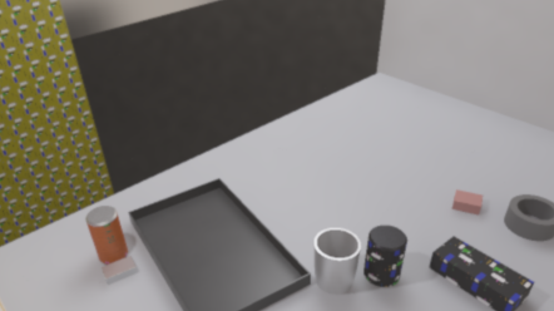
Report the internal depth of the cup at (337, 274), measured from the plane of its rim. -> Approximately 10 cm.
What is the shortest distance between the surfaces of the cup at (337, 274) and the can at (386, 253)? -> Approximately 2 cm.
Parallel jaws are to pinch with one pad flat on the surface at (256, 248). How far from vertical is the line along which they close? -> Approximately 0 degrees.
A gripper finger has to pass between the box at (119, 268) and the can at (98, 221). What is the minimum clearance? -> Approximately 1 cm.
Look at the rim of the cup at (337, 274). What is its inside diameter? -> Approximately 8 cm.
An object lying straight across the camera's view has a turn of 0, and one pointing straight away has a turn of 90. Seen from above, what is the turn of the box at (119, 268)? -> Approximately 32 degrees.
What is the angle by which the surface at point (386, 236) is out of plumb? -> Approximately 90 degrees.
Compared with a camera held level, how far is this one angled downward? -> Approximately 33 degrees.
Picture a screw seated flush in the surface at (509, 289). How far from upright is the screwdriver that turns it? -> Approximately 1 degree.
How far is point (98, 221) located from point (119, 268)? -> Approximately 11 cm.
